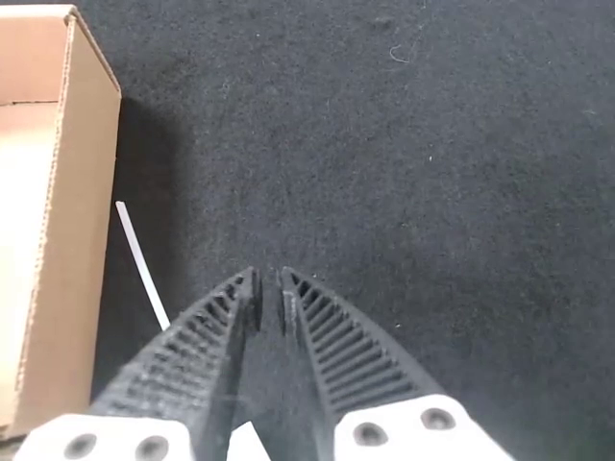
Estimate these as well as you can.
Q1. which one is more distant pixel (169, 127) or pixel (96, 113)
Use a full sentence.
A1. Seen from the camera, of pixel (169, 127) and pixel (96, 113) the further one is pixel (169, 127).

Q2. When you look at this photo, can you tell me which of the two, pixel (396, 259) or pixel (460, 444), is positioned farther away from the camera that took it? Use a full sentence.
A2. In this photo, of pixel (396, 259) and pixel (460, 444), the more distant one is pixel (396, 259).

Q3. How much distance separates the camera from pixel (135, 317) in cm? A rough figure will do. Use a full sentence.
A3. The photo places pixel (135, 317) at a depth of 18 centimetres.

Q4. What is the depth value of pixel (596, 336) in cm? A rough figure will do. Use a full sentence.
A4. The range from the camera to pixel (596, 336) is 18 centimetres.

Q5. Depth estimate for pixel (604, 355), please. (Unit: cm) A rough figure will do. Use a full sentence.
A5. From where the picture was taken, pixel (604, 355) is about 17 centimetres away.

